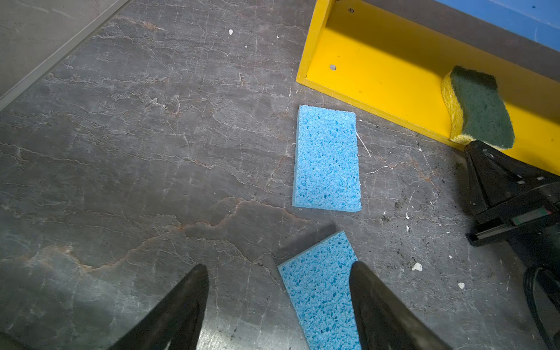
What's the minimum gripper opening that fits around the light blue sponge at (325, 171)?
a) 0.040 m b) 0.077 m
b) 0.077 m
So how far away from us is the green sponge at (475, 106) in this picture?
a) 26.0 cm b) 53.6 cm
a) 26.0 cm
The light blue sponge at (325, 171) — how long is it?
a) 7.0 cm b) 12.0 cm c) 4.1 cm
b) 12.0 cm
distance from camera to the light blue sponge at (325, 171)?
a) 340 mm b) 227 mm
b) 227 mm
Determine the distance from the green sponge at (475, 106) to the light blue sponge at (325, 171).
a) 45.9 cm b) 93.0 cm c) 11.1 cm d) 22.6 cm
d) 22.6 cm
